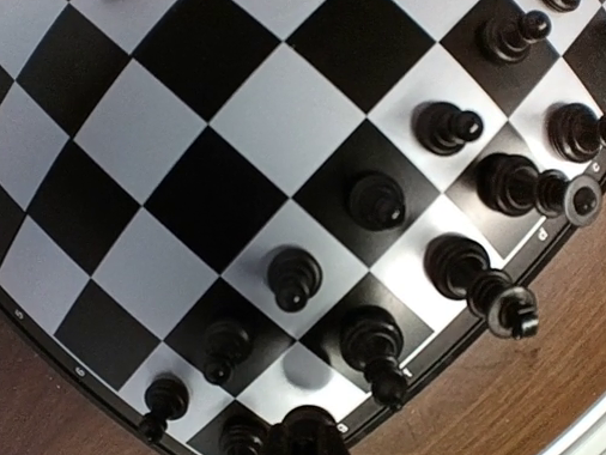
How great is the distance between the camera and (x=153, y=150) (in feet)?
0.363

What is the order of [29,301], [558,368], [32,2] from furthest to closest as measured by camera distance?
[558,368] → [29,301] → [32,2]

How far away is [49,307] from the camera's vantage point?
0.398ft

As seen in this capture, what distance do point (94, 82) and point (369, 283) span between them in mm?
104

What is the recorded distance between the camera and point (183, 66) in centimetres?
10.6

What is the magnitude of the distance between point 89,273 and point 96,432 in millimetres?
88

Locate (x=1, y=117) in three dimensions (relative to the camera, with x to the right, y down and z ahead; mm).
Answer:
(-102, -38, 108)

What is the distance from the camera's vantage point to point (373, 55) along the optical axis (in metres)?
0.106

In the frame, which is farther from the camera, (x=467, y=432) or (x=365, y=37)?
(x=467, y=432)

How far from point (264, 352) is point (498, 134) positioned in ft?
0.326

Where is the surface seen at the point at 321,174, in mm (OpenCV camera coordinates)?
(5, -15, 112)

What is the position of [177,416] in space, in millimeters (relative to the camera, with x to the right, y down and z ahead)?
(-43, 64, 123)

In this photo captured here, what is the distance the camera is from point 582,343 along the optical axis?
14.3cm

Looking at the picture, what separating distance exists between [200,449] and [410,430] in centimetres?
8.5

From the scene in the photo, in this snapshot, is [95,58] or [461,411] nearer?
[95,58]

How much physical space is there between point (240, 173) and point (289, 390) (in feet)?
0.237

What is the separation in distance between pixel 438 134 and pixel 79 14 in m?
0.114

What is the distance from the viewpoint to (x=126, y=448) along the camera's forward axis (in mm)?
152

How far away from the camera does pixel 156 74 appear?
4.18 inches

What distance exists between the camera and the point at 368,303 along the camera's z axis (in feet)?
0.395

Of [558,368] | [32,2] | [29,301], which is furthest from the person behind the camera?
[558,368]

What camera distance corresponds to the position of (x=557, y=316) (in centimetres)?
14.0
